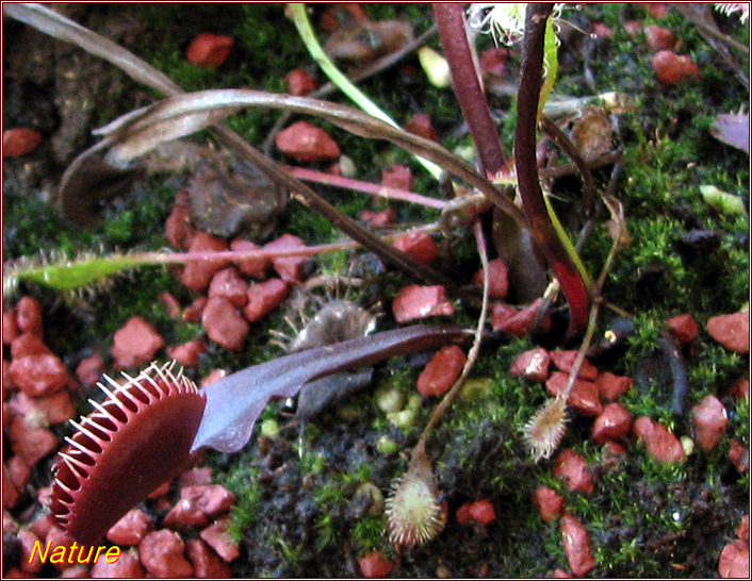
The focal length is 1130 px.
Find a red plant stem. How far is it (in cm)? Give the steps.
Location: (530, 168)
Opposite edges: (527, 5), (569, 337)
Size in pixels = sqrt((569 - 527)**2 + (337 - 5)**2) = 335 px
True size ~ 3.9 cm
Depth = focal length * true size / size in pixels = 1130 * 3.9 / 335 = 13.2 cm
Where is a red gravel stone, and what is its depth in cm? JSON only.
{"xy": [200, 504], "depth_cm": 14.6}
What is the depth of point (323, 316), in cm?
15.3
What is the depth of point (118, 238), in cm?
17.3
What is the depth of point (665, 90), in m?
0.166
